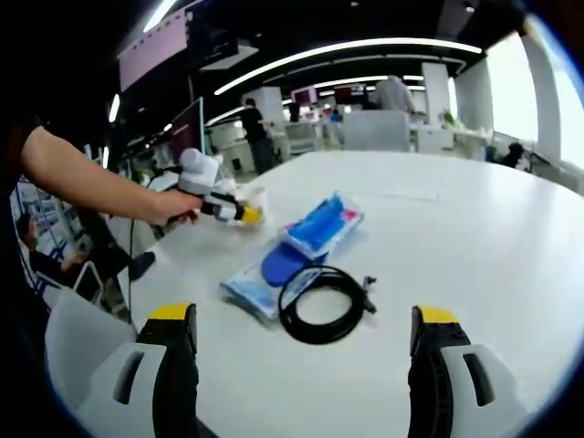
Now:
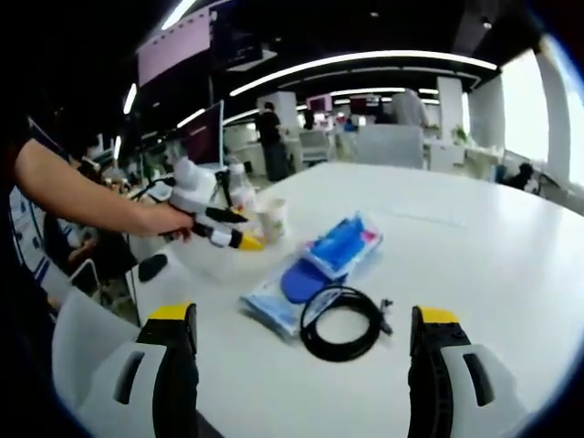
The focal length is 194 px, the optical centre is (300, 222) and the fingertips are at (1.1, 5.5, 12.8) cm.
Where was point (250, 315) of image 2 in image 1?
[231, 301]
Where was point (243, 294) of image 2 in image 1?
[223, 280]
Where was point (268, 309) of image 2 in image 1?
[247, 293]
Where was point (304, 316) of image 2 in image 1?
[282, 297]
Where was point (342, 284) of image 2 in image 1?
[322, 263]
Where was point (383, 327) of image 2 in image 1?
[366, 306]
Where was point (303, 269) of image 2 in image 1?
[284, 252]
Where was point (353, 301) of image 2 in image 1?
[334, 280]
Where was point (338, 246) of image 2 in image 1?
[318, 227]
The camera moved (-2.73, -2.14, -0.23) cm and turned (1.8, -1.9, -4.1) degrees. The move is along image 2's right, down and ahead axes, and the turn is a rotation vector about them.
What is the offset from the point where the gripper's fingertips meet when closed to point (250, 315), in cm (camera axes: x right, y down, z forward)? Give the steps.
Match in image 1: (231, 301)
Lens distortion: too large to triangulate
Depth ~ 26.2 cm
Right of the camera ~ -7.6 cm
Down from the camera ~ 14.1 cm
From the fingertips = (right, down, depth) - fingertips = (-7.6, 14.1, 26.2) - (1.1, 5.5, 12.8) = (-8.7, 8.6, 13.4) cm
Between the fingers? no
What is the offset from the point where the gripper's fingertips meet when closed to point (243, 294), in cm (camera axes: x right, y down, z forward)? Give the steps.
Match in image 1: (223, 280)
Lens distortion: too large to triangulate
Depth ~ 30.3 cm
Right of the camera ~ -9.8 cm
Down from the camera ~ 12.3 cm
From the fingertips = (right, down, depth) - fingertips = (-9.8, 12.3, 30.3) - (1.1, 5.5, 12.8) = (-10.9, 6.8, 17.5) cm
Between the fingers? no
